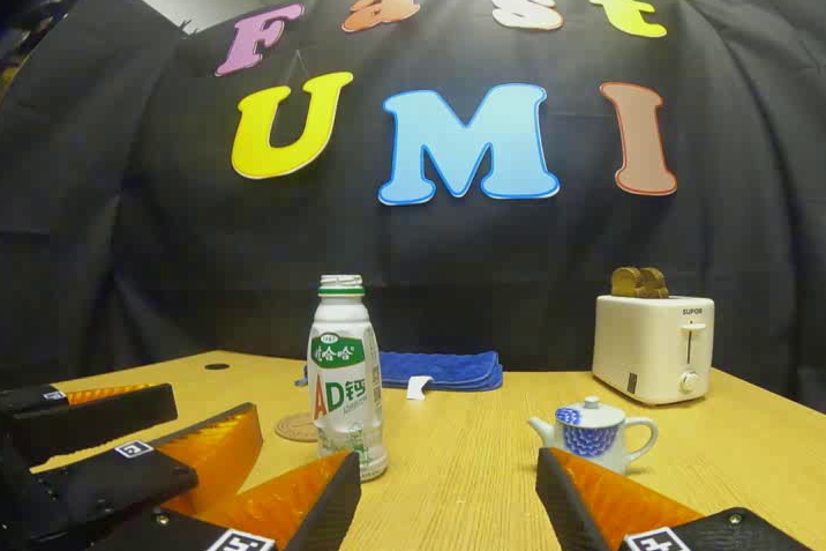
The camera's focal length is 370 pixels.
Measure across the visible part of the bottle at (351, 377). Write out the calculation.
Real span ≈ 5.8 cm
Edge pixels: (308, 381), (380, 375)
Span in the image = √((380 − 308)² + (381 − 375)²) = 72 px
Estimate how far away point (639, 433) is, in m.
0.348
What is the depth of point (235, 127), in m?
0.735
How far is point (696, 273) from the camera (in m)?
0.646
